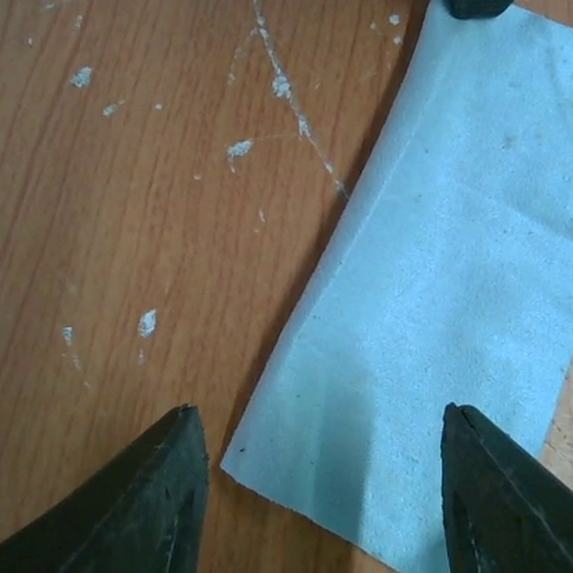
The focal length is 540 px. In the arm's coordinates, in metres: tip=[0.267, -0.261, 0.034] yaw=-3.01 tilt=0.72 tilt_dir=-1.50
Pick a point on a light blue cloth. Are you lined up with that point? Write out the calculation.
Light blue cloth: pixel (453, 289)
Spot straight below the gripper: (316, 433)
Error right in the picture ≈ 0.033 m
Error up in the picture ≈ 0.033 m
Picture right, in the arm's axes = (cos(yaw), sin(yaw)) = (cos(-3.01), sin(-3.01)) = (-0.991, -0.131)
Picture up, in the arm's axes = (-sin(yaw), cos(yaw)) = (0.131, -0.991)
Move = error right × picture right + error up × picture up = 0.033 × (-0.991, -0.131) + 0.033 × (0.131, -0.991) = (-0.028, -0.037) m
Goal = tip + move = (0.267, -0.261) + (-0.028, -0.037) = (0.239, -0.298) m
Length of the move = √((-0.028)² + (-0.037)²) = 0.046 m
Lined up (within 0.02 m)? 0.046 ≥ 0.02, so no
